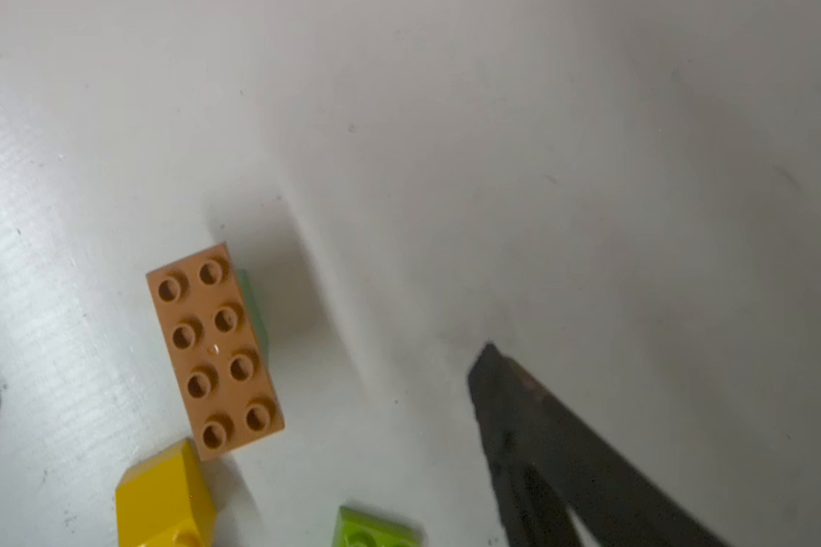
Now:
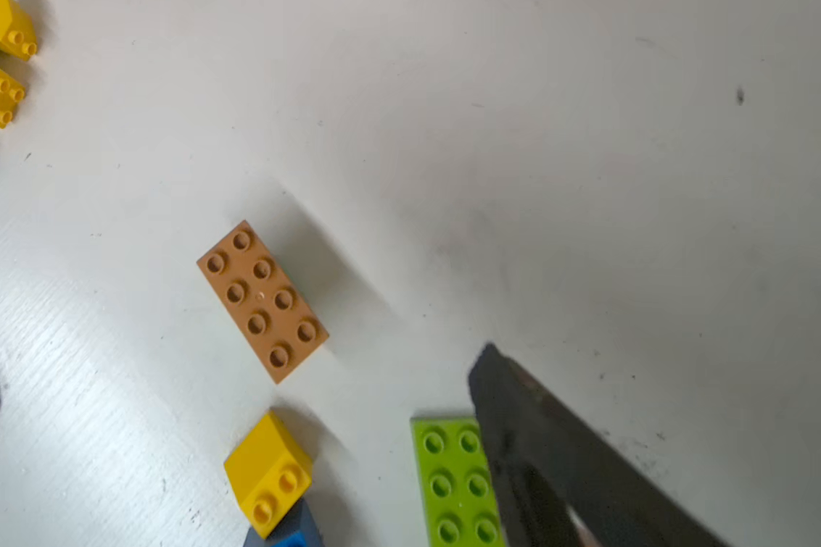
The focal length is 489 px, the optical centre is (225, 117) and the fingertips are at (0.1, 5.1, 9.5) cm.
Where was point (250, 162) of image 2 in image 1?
[247, 149]
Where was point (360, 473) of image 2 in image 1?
[266, 542]
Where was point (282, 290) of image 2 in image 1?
[243, 355]
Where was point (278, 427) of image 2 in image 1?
[188, 466]
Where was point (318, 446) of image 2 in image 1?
[228, 497]
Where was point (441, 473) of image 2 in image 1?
out of view
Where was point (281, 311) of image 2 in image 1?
[235, 381]
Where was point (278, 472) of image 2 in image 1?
[173, 541]
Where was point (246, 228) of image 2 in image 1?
[221, 256]
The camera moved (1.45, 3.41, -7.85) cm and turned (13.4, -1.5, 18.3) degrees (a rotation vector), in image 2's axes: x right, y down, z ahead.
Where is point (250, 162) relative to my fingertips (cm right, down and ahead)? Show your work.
Match in image 1: (247, 149)
Lens distortion: small
Corrected for the turn = (247, 149) rotated by (-13.4, 1.5, -18.3) degrees = (289, 255)
Parallax in y = 255 - 162 = 93 px
Pixels from centre = 255 - 117 = 138 px
Depth = (focal length * move down - pixels from centre * move ahead) / parallax = (489 * 3.41 - 138 * (-7.85)) / 93 = (1667.49 - (-1083.3)) / 93 = 2750.79 / 93 = 29.6 cm
Right of the camera = (x - centre x) * depth / focal length = (250 - 225) * 29.6 / 489 = 1.5 cm
Down from the camera = (y - centre y) * depth / focal length = (162 - 117) * 29.6 / 489 = 2.7 cm
From the fingertips = (right, down, depth) - fingertips = (1.5, 2.7, 29.6) - (0.1, 5.1, 9.5) = (1.4, -2.4, 20.1) cm
Between the fingers? no
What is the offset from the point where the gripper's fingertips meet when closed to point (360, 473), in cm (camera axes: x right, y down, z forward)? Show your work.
Match in image 1: (266, 542)
Lens distortion: small
Corrected for the turn = (266, 542) rotated by (-13.4, 1.5, -18.3) degrees = (484, 750)
Parallax in y = 750 - 473 = 277 px
Pixels from centre = 750 - 117 = 633 px
Depth = (focal length * move down - pixels from centre * move ahead) / parallax = (489 * 3.41 - 633 * (-7.85)) / 277 = (1667.49 - (-4969.05)) / 277 = 6636.54 / 277 = 24.0 cm
Right of the camera: about 6.7 cm
Down from the camera: about 16.4 cm
From the fingertips = (right, down, depth) - fingertips = (6.7, 16.4, 24.0) - (0.1, 5.1, 9.5) = (6.6, 11.3, 14.5) cm
Between the fingers? no
